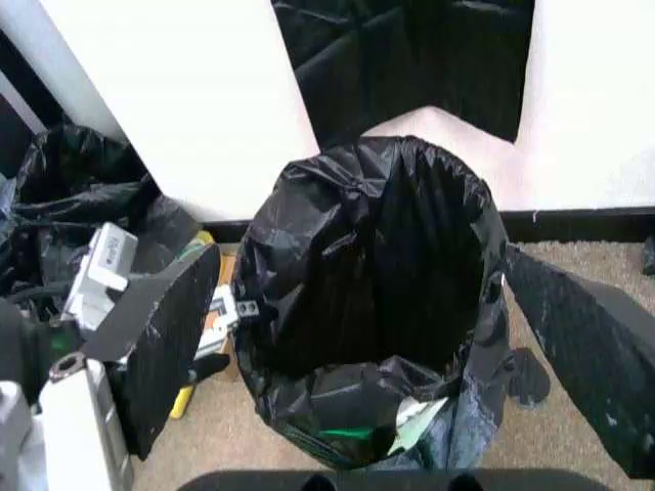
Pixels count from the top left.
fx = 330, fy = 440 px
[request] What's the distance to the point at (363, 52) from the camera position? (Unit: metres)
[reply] 0.41 metres or so.
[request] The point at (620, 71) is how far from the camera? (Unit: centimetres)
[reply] That's 36 centimetres.
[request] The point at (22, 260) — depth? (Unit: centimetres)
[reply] Around 72 centimetres.
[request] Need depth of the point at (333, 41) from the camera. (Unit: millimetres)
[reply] 410 millimetres or so.
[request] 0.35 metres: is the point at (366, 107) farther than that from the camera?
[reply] yes
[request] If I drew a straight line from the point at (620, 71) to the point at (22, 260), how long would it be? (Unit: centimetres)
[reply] Approximately 106 centimetres.
